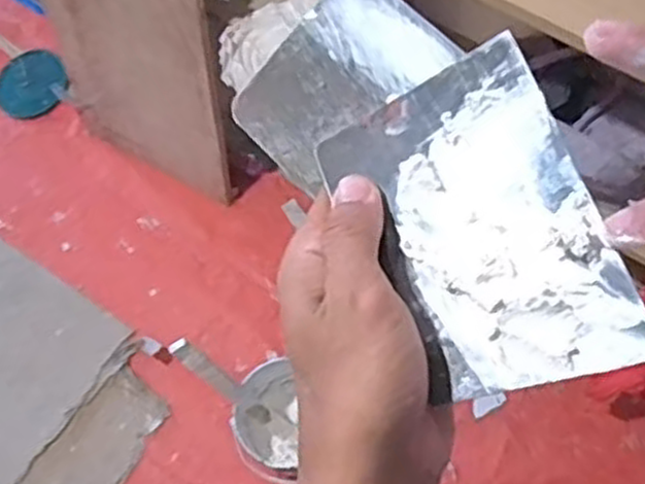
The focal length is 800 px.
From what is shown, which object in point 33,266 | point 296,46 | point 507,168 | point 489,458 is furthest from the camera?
point 33,266

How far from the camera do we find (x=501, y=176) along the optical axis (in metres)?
0.317

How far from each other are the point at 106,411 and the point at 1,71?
780mm

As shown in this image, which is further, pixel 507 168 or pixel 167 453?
pixel 167 453

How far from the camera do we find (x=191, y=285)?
1.513 metres

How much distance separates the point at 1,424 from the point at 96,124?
609 millimetres

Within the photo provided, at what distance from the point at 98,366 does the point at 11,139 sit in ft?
1.826

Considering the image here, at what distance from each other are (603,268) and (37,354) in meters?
1.401

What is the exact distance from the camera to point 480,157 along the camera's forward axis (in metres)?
0.322

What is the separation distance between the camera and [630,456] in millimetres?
1375

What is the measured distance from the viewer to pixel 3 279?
1581mm

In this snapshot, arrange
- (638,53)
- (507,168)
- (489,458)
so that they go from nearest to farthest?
1. (638,53)
2. (507,168)
3. (489,458)

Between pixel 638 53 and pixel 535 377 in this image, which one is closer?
pixel 638 53

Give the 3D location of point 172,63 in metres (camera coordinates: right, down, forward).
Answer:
(-0.246, -0.293, 1.299)

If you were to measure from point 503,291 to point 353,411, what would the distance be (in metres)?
0.071

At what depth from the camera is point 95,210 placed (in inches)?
62.68

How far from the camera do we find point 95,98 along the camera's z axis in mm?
1541

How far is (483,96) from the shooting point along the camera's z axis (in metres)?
0.329

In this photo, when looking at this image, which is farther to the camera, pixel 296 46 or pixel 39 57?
pixel 39 57

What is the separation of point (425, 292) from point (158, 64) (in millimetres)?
1111

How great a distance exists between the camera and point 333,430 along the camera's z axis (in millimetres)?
284

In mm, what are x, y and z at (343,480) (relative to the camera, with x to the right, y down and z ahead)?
(7, 83, 282)

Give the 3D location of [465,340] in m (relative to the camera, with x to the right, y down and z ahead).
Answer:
(0.053, 0.037, 0.303)
